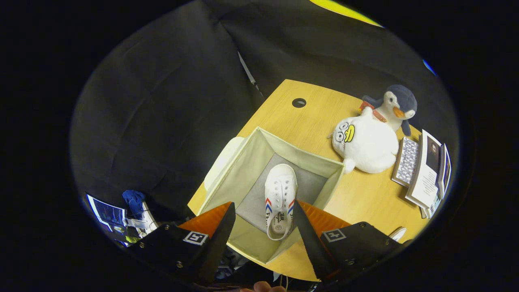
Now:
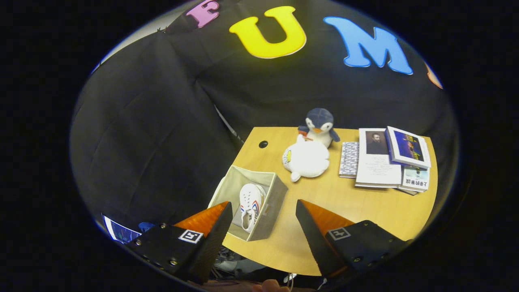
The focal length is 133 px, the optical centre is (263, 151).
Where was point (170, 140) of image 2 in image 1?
[167, 85]
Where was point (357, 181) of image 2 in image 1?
[412, 194]
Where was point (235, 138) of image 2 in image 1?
[253, 86]
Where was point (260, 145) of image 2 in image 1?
[294, 103]
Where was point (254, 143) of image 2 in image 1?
[284, 99]
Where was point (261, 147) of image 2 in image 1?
[296, 105]
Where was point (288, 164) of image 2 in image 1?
[344, 145]
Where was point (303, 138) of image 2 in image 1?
[373, 113]
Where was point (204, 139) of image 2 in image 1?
[214, 86]
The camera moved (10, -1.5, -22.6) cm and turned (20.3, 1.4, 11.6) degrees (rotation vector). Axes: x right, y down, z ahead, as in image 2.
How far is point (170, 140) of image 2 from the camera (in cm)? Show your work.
In image 1: (167, 85)
Lens distortion: too large to triangulate
Estimated depth: about 76.1 cm
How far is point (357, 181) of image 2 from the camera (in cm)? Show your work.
In image 1: (412, 194)
Lens distortion: too large to triangulate
Estimated depth: about 33.1 cm
